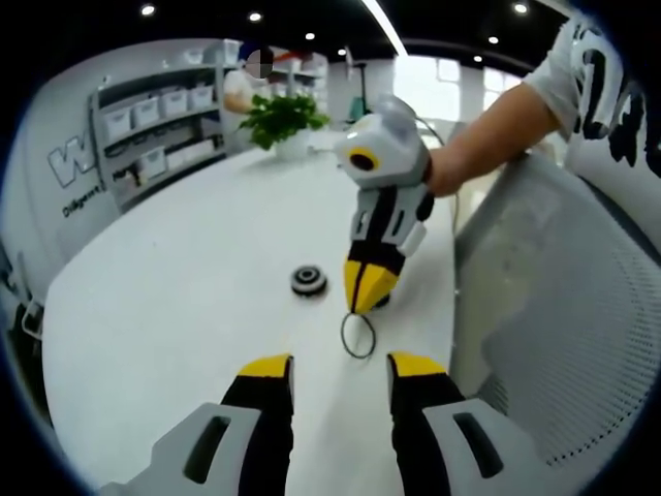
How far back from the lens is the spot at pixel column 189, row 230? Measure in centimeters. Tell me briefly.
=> In camera coordinates, the spot at pixel column 189, row 230 has a depth of 41.4 centimeters.
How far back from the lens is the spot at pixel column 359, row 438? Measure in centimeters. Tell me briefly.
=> In camera coordinates, the spot at pixel column 359, row 438 has a depth of 12.6 centimeters.
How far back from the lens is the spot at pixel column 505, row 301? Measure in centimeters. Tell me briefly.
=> In camera coordinates, the spot at pixel column 505, row 301 has a depth of 18.9 centimeters.
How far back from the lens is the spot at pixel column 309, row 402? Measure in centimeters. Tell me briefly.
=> In camera coordinates, the spot at pixel column 309, row 402 has a depth of 15.4 centimeters.
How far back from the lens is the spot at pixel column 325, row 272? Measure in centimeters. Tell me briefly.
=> In camera coordinates, the spot at pixel column 325, row 272 has a depth of 28.8 centimeters.
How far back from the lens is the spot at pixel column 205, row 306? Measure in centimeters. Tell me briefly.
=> In camera coordinates, the spot at pixel column 205, row 306 has a depth of 24.1 centimeters.
